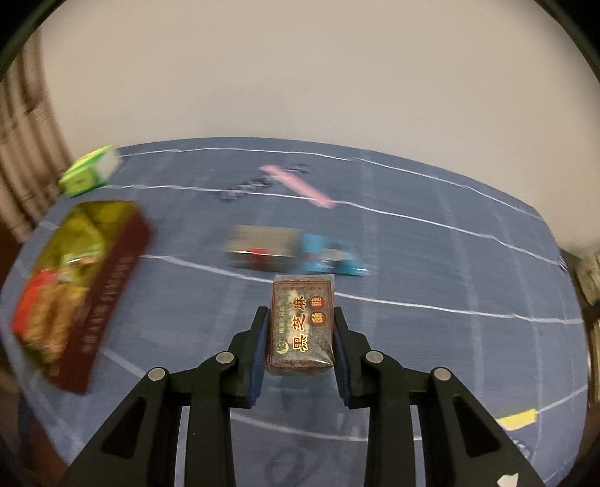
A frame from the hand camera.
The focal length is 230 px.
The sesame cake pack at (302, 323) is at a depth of 10.5 centimetres.
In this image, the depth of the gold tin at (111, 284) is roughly 18.9 centimetres.
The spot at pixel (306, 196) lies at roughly 29.6 centimetres from the camera.
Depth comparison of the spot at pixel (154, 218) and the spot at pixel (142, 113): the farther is the spot at pixel (142, 113).
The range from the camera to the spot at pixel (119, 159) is 41.3 centimetres.
